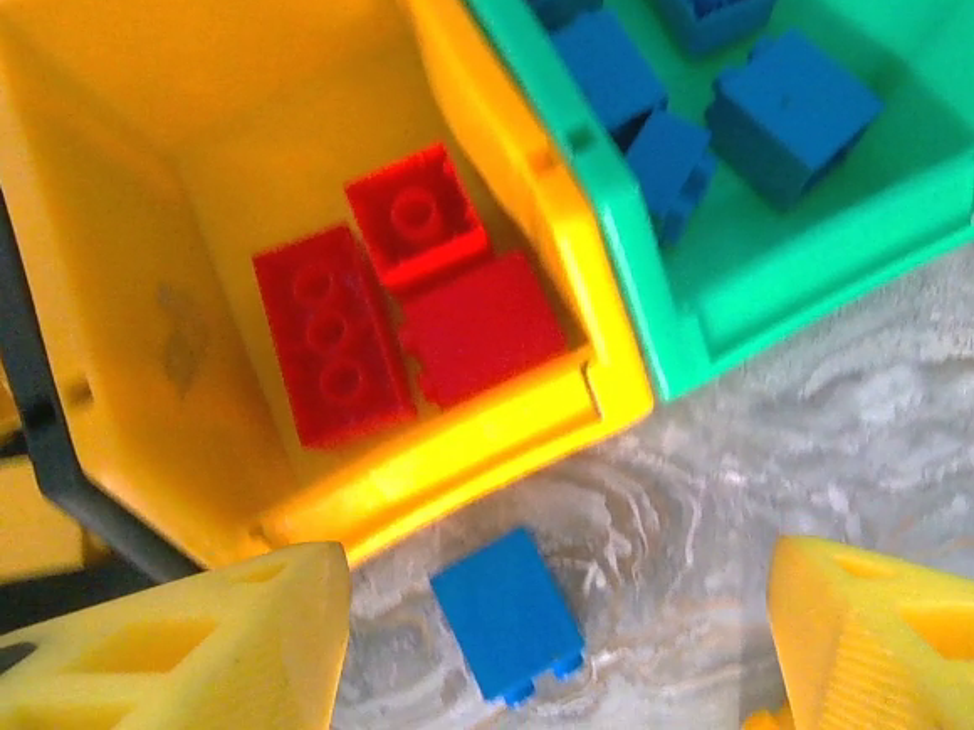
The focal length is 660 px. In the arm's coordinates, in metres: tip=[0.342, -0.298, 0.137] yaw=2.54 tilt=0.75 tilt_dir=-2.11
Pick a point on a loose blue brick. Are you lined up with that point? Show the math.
Loose blue brick: pixel (507, 613)
Where the gripper would land, going straight down: (576, 552)
Gap right in the picture ≈ -0.019 m
Gap up in the picture ≈ -0.017 m
Picture right, in the arm's axes = (cos(yaw), sin(yaw)) = (cos(2.54), sin(2.54)) = (-0.824, 0.566)
Picture up, in the arm's axes = (-sin(yaw), cos(yaw)) = (-0.566, -0.824)
Move = gap right * picture right + gap up * picture up = -0.019 * (-0.824, 0.566) + (-0.017) * (-0.566, -0.824) = (0.025, 0.003) m
Goal = tip + move = (0.342, -0.298) + (0.025, 0.003) = (0.367, -0.295) m
Distance to move = sqrt(0.025^2 + 0.003^2) = 0.025 m
Lined up (within 0.02 m)? 0.025 >= 0.02, so no
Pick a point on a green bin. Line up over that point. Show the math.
Green bin: pixel (941, 42)
Where the gripper would land, going straight down: (576, 552)
Gap right in the picture ≈ 0.102 m
Gap up in the picture ≈ 0.132 m
Picture right, in the arm's axes = (cos(yaw), sin(yaw)) = (cos(2.54), sin(2.54)) = (-0.824, 0.566)
Picture up, in the arm's axes = (-sin(yaw), cos(yaw)) = (-0.566, -0.824)
Move = gap right * picture right + gap up * picture up = 0.102 * (-0.824, 0.566) + 0.132 * (-0.566, -0.824) = (-0.159, -0.051) m
Goal = tip + move = (0.342, -0.298) + (-0.159, -0.051) = (0.183, -0.349) m
Distance to move = sqrt((-0.159)^2 + (-0.051)^2) = 0.167 m
Lined up before the move (within 0.02 m)? 0.167 >= 0.02, so no
